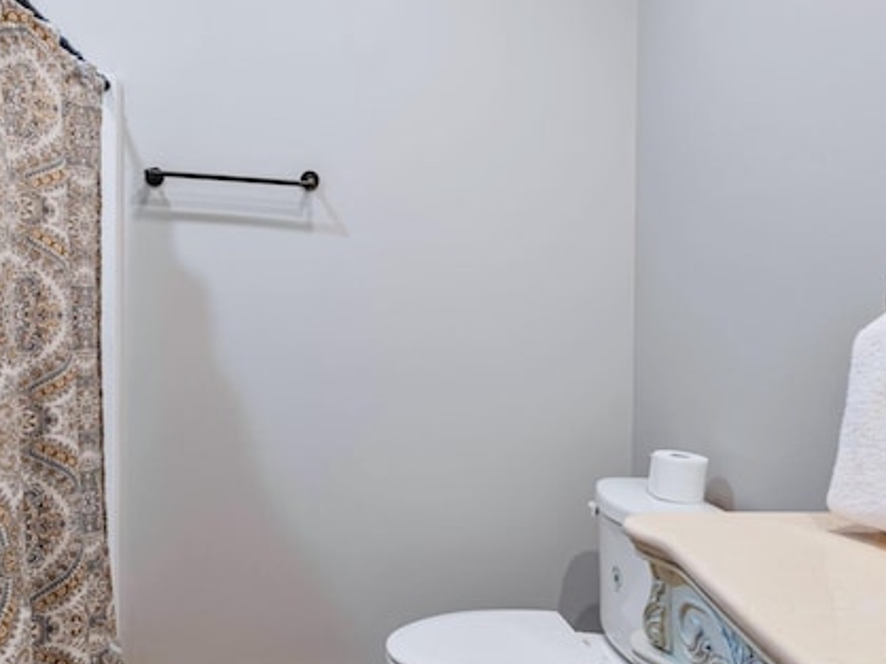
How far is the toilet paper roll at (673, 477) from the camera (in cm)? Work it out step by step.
Endpoints: (647, 477), (707, 477)
Real size ≈ 12.1 cm
Size in the image = 707 − 647 = 60 px
Focal length ≈ 620 px
Depth = focal length × real size ÷ size in the image = 620 × 12.1 ÷ 60 = 125.0 cm
